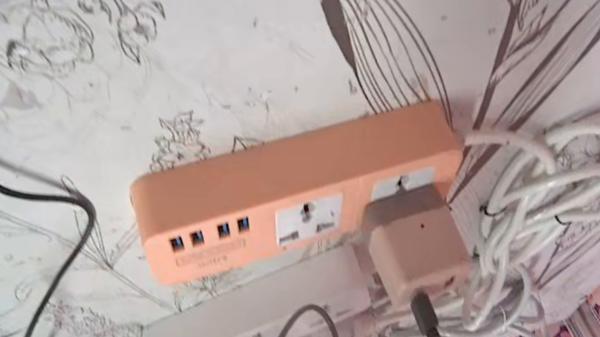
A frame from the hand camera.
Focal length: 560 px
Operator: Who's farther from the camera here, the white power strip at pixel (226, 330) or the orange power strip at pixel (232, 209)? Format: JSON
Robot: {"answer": "white power strip"}
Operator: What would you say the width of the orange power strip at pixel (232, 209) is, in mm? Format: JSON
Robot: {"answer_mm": 53}
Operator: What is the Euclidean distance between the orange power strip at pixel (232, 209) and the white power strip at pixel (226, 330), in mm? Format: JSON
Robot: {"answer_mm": 144}
